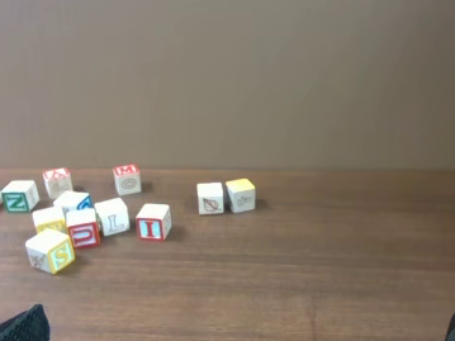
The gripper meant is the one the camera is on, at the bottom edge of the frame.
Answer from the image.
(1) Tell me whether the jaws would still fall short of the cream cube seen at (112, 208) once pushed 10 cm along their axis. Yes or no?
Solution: yes
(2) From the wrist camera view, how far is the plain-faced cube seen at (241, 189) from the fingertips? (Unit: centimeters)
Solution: around 41 cm
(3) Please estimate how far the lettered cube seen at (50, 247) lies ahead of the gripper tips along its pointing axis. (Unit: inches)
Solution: around 10 in
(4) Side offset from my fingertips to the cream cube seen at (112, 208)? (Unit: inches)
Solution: left by 6 in
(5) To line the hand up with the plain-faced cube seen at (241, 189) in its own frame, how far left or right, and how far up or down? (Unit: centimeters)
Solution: left by 1 cm, then down by 15 cm
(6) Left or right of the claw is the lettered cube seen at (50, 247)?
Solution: left
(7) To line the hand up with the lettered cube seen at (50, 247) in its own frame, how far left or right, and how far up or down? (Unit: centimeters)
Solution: left by 19 cm, then down by 15 cm
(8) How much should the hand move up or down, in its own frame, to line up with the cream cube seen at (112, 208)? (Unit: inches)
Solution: down by 6 in
